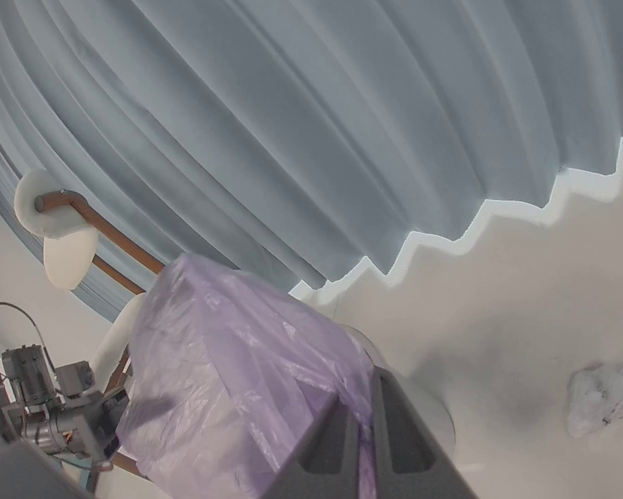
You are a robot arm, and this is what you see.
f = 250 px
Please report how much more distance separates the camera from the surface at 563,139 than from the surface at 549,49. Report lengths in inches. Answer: 3.8 inches more distance.
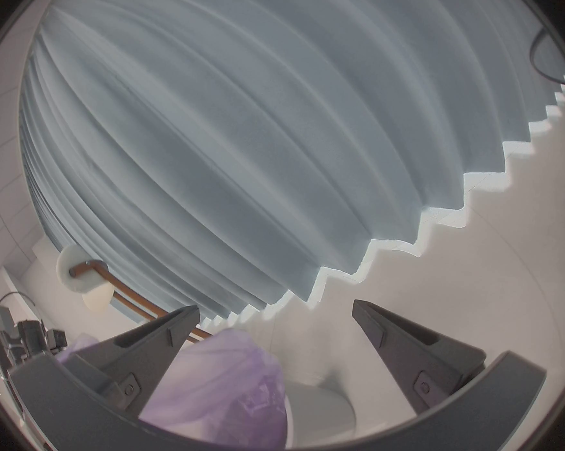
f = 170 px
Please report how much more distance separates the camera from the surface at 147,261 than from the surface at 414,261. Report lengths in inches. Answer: 10.9 inches more distance.
